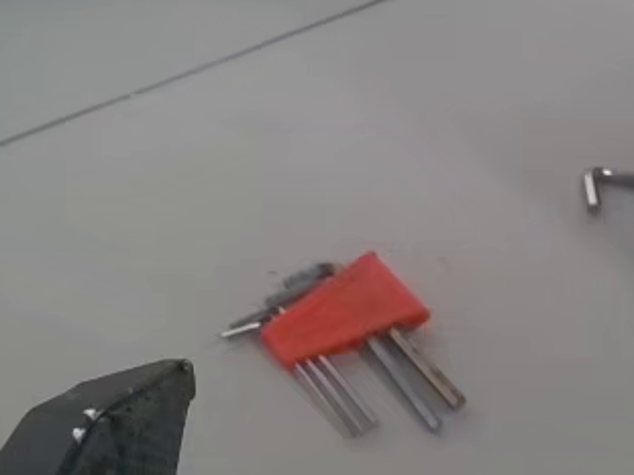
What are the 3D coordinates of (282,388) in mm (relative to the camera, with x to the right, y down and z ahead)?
(-10, 42, 223)

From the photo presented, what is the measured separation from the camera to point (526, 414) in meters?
0.227

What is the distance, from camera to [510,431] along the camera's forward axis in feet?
0.728

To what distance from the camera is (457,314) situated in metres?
0.253

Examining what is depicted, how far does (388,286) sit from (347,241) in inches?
1.09

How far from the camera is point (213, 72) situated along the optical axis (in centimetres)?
33.3

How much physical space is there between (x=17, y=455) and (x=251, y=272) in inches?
7.21

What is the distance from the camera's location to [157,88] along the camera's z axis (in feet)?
1.046

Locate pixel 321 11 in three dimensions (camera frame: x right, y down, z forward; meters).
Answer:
(0.003, -0.103, 0.382)

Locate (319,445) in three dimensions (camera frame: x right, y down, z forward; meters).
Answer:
(0.001, 0.056, 0.211)

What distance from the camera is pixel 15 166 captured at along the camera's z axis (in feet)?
0.902

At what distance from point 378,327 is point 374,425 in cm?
3.3

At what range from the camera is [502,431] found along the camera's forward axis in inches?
8.72

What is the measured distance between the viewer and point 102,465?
7.3cm

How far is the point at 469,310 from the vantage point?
25.5cm
